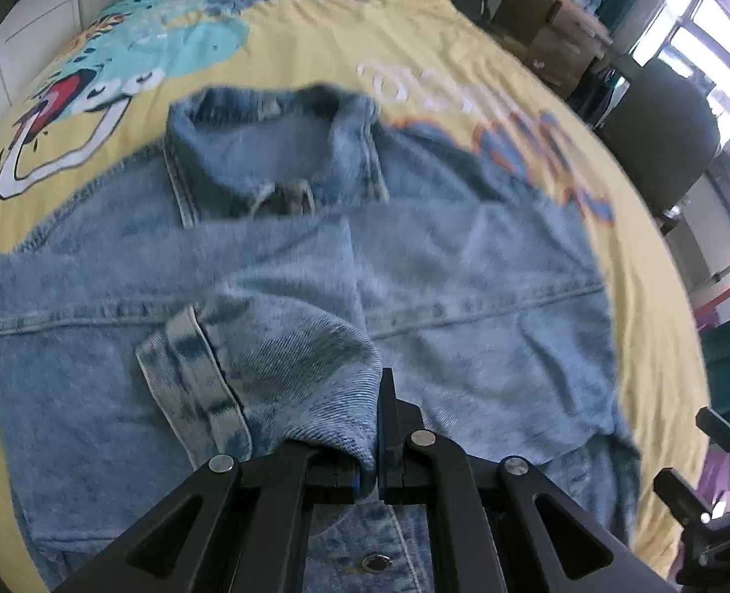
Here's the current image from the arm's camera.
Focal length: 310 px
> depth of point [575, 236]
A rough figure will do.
Roughly 22cm from the viewpoint.
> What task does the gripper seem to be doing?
Folding a denim jacket
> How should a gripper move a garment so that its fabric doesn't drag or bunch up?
Pinch the fabric firmly by an edge, lift it clear of the surface, and move it slowly.
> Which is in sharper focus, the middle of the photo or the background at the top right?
The middle of the photo is sharper, while the top right background is blurrier.
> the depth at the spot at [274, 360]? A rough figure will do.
Looks like 12cm.
